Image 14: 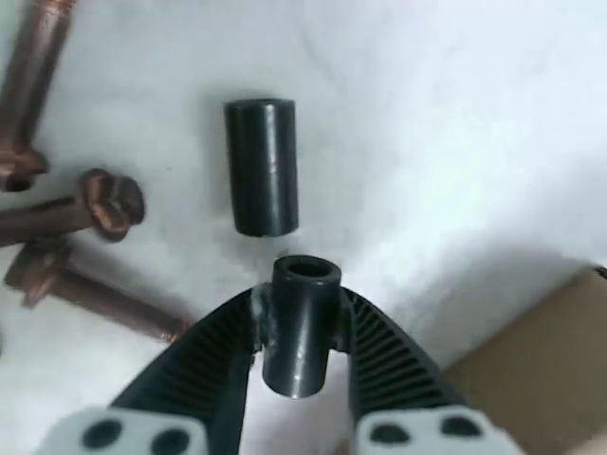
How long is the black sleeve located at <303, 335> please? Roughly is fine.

4 centimeters

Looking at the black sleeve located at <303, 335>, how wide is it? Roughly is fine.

2 centimeters

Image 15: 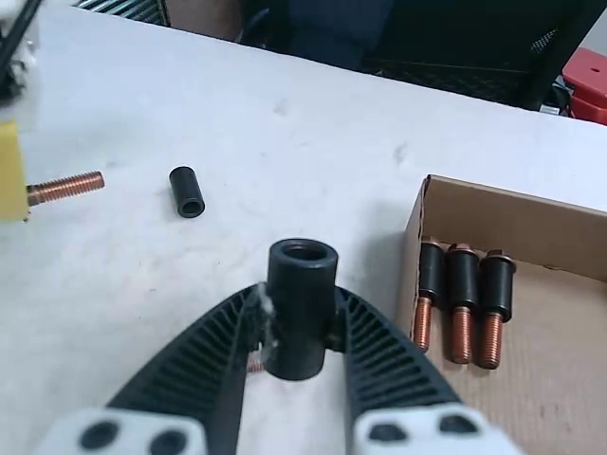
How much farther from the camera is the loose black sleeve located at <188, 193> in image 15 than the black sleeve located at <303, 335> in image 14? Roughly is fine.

16 centimeters

